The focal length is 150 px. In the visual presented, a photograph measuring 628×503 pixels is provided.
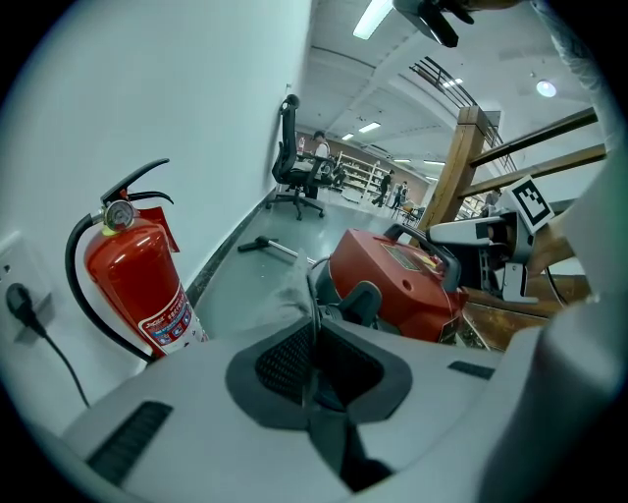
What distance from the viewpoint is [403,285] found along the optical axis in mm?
131

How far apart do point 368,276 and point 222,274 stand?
0.656 m

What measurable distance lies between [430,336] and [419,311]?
3.4 centimetres

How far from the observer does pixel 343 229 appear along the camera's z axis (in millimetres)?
1555

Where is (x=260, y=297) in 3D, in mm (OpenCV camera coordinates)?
(-215, 199, 561)

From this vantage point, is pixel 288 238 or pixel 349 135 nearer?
pixel 288 238

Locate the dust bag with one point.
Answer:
(286, 294)

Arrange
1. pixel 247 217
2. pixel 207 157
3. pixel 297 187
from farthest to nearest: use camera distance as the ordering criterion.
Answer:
pixel 297 187
pixel 247 217
pixel 207 157

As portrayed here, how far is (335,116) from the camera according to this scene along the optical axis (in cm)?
375.4

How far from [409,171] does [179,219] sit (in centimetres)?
650.2

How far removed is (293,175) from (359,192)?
4.392m

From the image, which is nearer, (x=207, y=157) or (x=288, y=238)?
(x=207, y=157)

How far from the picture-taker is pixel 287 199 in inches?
61.15

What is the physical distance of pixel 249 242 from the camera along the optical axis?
34.56 inches

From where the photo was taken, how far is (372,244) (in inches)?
7.36

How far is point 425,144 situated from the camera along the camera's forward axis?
3358 millimetres

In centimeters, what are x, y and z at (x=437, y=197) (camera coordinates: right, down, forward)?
(79.4, -32.3, 75.9)

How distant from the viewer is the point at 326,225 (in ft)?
4.957
